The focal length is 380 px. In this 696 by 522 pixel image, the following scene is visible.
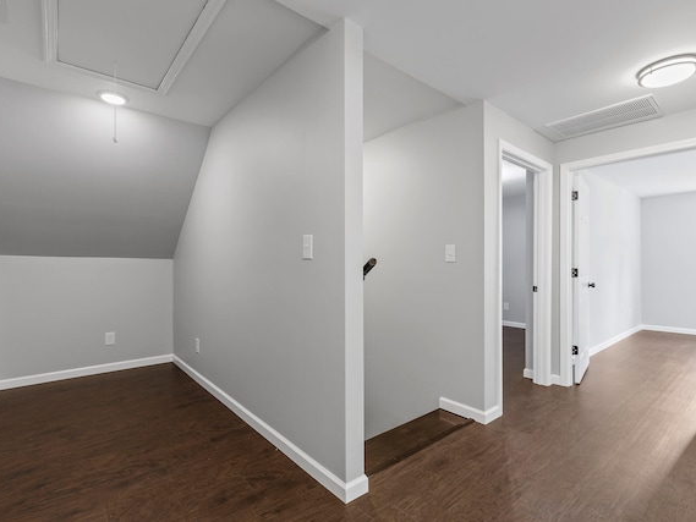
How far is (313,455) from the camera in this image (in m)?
1.98

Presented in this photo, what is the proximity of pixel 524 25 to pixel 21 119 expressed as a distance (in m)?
3.19

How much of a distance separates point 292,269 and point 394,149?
164 centimetres

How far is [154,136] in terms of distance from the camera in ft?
9.92

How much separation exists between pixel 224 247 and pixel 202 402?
4.09 ft

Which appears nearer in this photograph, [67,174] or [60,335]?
[67,174]

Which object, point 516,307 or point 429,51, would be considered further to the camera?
point 516,307

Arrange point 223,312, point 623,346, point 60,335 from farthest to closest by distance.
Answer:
point 623,346 > point 60,335 > point 223,312

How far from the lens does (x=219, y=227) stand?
119 inches

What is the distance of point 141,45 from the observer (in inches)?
79.2

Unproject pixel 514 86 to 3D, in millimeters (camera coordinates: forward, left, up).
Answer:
(2453, -1080, 1138)

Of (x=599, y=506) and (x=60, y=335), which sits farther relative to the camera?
(x=60, y=335)

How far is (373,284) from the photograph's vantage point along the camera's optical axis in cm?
339

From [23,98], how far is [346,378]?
279cm

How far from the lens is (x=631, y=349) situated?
198 inches

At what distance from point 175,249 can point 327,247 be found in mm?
2807

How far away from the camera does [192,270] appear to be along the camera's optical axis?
361 centimetres

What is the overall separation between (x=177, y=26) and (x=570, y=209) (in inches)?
131

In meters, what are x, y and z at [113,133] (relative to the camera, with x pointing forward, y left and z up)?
(2.89, 1.82, 0.98)

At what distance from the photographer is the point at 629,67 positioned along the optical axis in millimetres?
2224

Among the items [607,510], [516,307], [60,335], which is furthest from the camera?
[516,307]

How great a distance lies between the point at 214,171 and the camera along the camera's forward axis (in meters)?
3.14

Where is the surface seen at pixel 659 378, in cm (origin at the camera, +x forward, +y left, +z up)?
(372, -306, -115)
